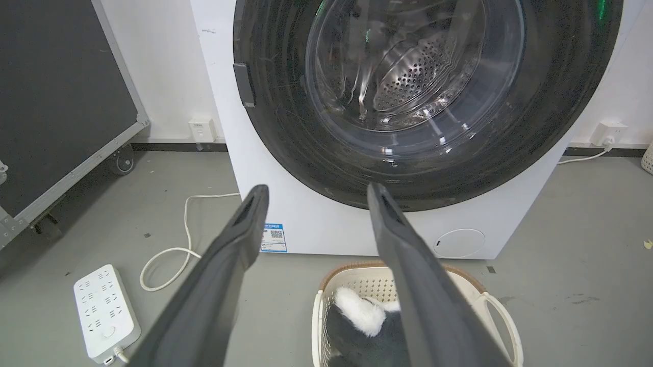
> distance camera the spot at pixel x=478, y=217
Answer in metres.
0.52
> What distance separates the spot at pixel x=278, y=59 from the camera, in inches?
14
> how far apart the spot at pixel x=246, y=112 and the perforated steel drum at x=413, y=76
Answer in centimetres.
28
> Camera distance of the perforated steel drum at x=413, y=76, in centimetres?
40
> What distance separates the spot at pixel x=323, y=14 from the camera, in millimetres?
340
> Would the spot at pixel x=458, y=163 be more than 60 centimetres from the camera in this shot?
no
